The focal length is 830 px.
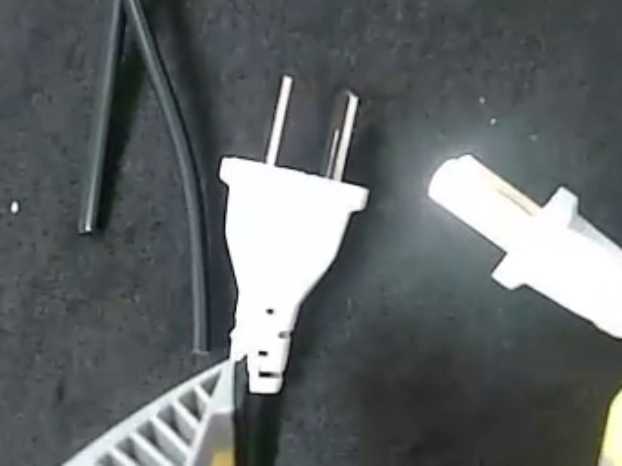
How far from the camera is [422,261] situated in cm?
14.3

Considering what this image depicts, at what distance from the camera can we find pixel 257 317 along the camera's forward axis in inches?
5.42

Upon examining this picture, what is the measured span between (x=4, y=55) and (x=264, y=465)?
0.328 feet

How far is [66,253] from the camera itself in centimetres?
16.1

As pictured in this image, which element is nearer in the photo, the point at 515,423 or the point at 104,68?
the point at 515,423

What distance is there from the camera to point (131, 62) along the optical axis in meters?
0.16

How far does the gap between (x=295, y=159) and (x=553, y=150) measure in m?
0.04

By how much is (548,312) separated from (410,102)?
0.143 feet

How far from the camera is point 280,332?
5.46 inches

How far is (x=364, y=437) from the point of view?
14.0 cm

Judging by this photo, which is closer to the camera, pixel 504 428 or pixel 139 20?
pixel 504 428

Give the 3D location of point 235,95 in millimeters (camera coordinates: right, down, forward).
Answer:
(-14, -26, 157)

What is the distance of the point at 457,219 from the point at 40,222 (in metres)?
0.08

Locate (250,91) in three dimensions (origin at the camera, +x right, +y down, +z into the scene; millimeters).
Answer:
(-12, -27, 157)

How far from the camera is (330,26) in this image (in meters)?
0.15

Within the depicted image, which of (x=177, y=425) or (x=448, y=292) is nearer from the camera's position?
(x=177, y=425)

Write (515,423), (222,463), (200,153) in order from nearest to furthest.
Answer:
(222,463) → (515,423) → (200,153)

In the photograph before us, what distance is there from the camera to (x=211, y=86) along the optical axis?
159 millimetres

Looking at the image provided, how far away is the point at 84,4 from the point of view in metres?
0.17

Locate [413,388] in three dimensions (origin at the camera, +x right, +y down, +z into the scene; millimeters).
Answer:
(17, 26, 140)

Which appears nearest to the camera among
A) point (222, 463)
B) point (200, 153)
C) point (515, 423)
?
point (222, 463)

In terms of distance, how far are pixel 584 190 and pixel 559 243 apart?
23 millimetres

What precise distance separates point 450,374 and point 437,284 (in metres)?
0.01
